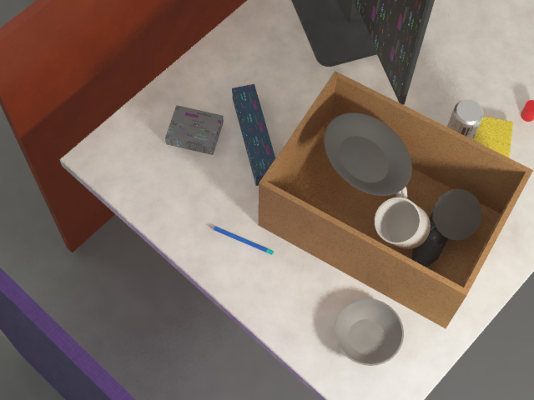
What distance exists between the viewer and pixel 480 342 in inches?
88.07

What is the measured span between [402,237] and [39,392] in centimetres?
103.5

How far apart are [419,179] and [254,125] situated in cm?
32.5

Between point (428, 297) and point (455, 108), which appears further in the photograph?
point (455, 108)

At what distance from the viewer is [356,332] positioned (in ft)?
5.156

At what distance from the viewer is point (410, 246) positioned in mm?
1567

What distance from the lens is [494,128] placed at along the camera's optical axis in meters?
1.728

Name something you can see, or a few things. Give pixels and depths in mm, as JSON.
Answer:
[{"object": "box", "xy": [194, 130], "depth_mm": 1715}]

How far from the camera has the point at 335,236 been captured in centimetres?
151.4

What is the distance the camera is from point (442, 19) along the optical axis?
1.869 m

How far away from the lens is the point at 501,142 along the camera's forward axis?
1.715 meters

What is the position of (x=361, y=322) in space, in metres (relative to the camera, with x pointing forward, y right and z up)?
(1.579, 0.164, -0.213)

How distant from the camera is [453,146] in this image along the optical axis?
5.184 feet

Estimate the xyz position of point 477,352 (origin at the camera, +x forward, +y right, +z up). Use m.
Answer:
(2.226, 0.514, -0.374)

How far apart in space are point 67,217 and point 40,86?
51.5 cm

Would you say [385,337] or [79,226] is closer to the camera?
[385,337]

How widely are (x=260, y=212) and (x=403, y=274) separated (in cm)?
27.9

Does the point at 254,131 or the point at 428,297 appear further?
the point at 254,131
